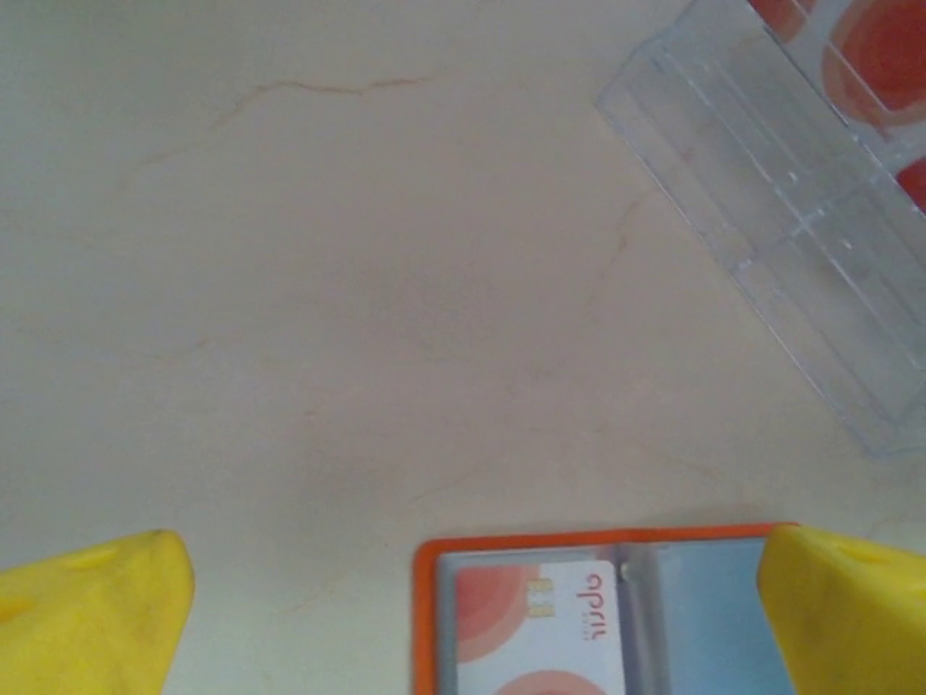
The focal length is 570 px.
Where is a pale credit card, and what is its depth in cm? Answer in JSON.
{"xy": [538, 629], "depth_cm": 17.9}
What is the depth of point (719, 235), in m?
0.253
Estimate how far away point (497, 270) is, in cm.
22.2
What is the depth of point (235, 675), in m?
0.165
